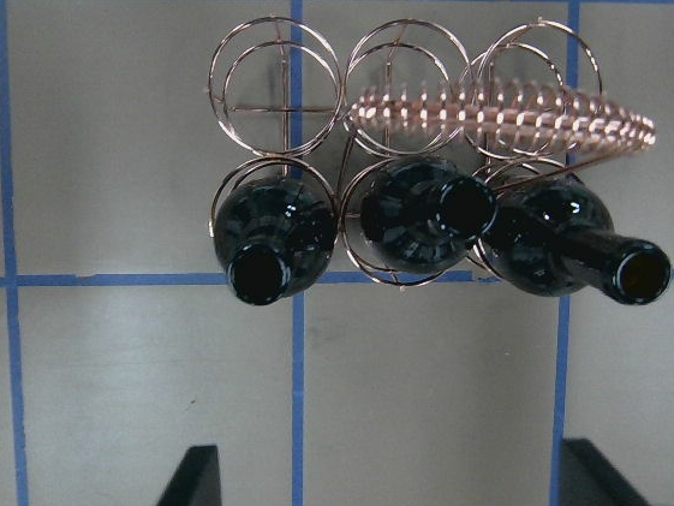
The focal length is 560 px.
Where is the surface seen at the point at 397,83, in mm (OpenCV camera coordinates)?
(51, -143, 465)

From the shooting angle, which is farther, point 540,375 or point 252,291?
point 540,375

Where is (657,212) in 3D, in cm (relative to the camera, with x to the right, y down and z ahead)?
(28.4, -3.6, 48.4)

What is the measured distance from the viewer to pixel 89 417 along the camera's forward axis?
1.621ft

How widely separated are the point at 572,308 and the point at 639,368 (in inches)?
3.40

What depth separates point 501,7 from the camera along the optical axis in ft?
1.51

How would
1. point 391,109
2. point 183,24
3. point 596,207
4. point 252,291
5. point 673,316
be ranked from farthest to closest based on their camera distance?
point 673,316 > point 183,24 > point 596,207 > point 252,291 > point 391,109

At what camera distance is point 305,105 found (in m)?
0.47

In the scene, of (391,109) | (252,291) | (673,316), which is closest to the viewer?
(391,109)

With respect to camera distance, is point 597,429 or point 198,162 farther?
point 597,429

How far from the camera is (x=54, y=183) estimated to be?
46.9cm

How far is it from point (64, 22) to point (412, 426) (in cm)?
45.4

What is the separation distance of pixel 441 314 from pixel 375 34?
245 mm

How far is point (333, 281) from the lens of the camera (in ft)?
1.59

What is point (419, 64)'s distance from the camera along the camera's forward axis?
46.3cm

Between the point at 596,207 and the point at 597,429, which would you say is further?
the point at 597,429

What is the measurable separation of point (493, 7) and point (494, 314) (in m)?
0.26

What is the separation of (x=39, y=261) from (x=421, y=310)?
331mm

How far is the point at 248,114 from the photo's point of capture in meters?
0.47

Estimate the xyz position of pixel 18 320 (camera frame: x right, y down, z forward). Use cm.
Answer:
(-27.4, 5.8, 48.2)

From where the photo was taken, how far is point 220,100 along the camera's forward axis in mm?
463

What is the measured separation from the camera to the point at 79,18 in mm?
454

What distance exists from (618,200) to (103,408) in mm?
487
